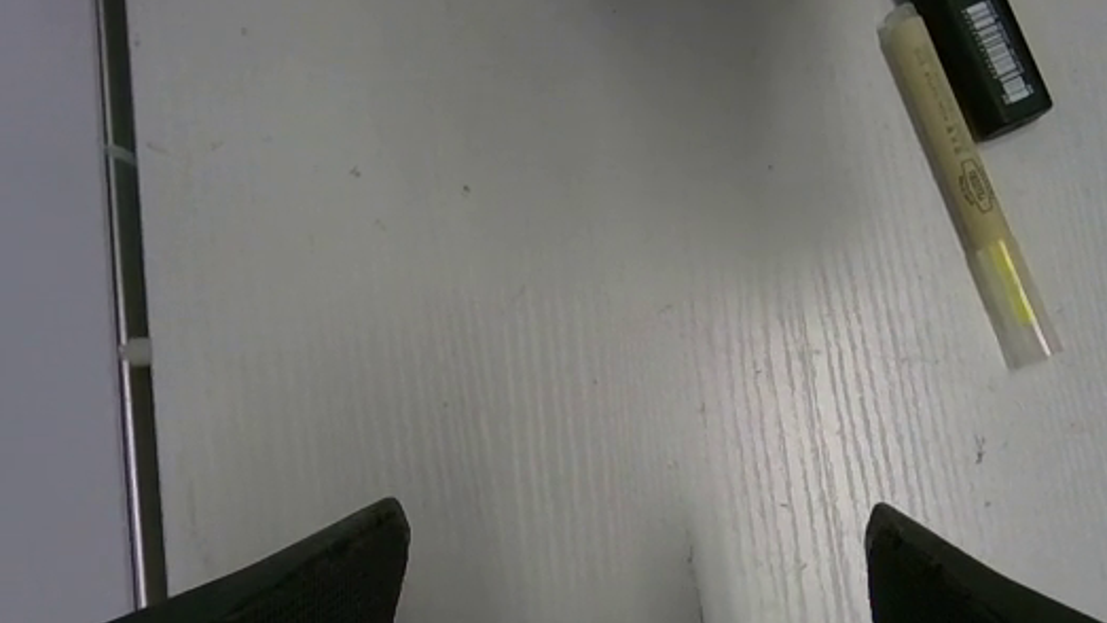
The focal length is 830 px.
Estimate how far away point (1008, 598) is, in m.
0.101
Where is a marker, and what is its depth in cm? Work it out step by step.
Location: (997, 270)
Edges: (897, 10), (1036, 361)
Size in pixels = sqrt((1036 - 897)^2 + (361 - 10)^2) = 378 px
Actual size ≈ 11.8 cm
Depth = focal length * actual size / size in pixels = 830 * 11.8 / 378 = 25.9 cm
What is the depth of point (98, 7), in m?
0.261
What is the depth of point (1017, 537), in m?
0.249
